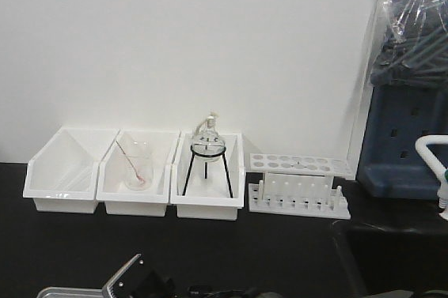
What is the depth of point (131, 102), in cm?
98.3
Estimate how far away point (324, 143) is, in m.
0.983
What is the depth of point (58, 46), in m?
0.945
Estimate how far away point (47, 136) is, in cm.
104.3
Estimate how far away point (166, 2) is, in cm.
87.5
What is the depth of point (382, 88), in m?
0.882
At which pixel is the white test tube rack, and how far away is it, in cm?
(290, 184), 90.0 cm
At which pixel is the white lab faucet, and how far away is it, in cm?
(423, 142), 77.2 cm
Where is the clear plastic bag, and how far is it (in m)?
(412, 51), 0.790 m
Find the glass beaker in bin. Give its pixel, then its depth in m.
(138, 156), 1.015 m
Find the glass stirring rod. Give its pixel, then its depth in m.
(139, 177), 0.966 m
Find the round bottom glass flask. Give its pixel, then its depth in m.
(208, 145), 0.904 m
